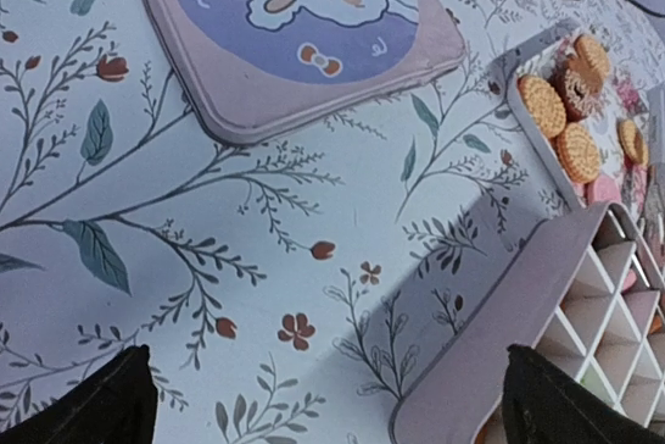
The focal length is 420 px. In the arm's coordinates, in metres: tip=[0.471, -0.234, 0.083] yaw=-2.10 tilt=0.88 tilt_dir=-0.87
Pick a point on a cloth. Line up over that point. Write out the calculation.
Cloth: pixel (325, 428)
Spot straight below the gripper: (259, 350)
Gap right in the image ~ 0.030 m
Gap up in the image ~ -0.038 m
Image right, in the arm's axes = (cos(yaw), sin(yaw)) = (cos(-2.10), sin(-2.10)) = (-0.505, -0.863)
Image up, in the arm's axes = (-sin(yaw), cos(yaw)) = (0.863, -0.505)
Move = gap right * image right + gap up * image up = 0.030 * (-0.505, -0.863) + (-0.038) * (0.863, -0.505) = (-0.048, -0.007) m
New position = tip + move = (0.471, -0.234) + (-0.048, -0.007) = (0.423, -0.241) m
Length of the move = sqrt((-0.048)**2 + (-0.007)**2) = 0.049 m
Lined up to begin with (within 0.02 m)? 0.049 >= 0.02, so no
